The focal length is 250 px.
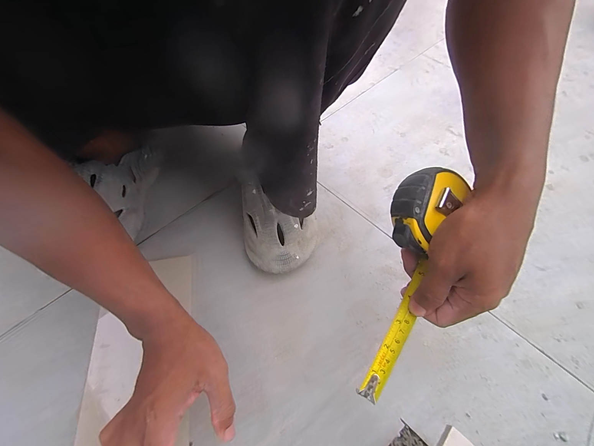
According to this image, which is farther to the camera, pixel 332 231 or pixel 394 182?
pixel 394 182

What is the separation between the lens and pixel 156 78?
1.521 feet

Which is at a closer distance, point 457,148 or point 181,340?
point 181,340

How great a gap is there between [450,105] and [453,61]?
1.532 feet

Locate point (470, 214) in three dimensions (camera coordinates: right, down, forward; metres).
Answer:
(0.131, -0.006, 0.192)

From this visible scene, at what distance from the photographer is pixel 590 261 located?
17.01 inches

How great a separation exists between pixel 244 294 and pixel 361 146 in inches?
15.11

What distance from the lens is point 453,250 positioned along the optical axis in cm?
19.5

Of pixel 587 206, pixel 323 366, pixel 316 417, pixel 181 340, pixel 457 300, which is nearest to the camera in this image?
pixel 457 300

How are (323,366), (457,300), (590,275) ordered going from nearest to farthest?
(457,300)
(323,366)
(590,275)

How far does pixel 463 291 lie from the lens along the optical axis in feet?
0.667

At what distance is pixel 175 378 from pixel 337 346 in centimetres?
20.6

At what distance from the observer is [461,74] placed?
228mm

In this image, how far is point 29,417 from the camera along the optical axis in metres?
0.289

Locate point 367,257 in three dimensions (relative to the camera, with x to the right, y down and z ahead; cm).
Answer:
(11.4, 5.6, 41.1)

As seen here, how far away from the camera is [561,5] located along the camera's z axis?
175 mm

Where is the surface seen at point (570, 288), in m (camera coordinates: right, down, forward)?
(0.438, 0.105, 0.406)

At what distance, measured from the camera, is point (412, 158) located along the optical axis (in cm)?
52.9

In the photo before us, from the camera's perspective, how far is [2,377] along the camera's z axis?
307mm

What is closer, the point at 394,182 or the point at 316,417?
the point at 316,417

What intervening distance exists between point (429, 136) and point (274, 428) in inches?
23.82

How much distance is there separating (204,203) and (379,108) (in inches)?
18.13

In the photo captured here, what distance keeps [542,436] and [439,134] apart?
1.739ft
